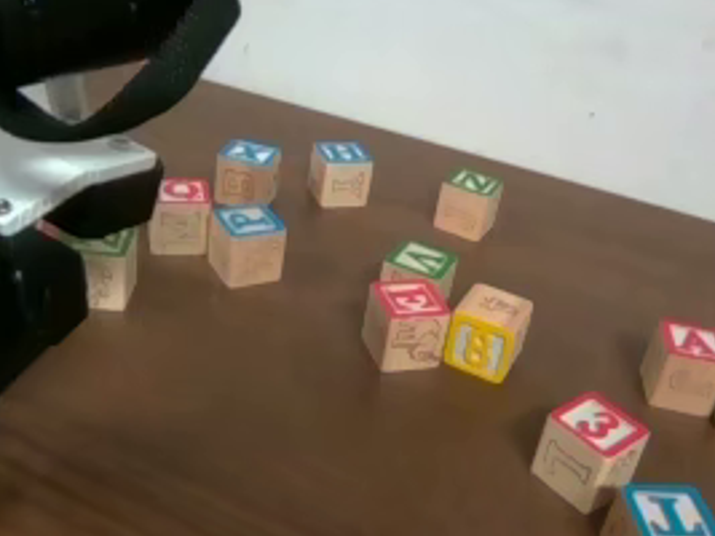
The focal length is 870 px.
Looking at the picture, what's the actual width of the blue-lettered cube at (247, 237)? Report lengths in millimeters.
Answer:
38
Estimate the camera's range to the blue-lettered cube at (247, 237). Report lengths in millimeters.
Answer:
435
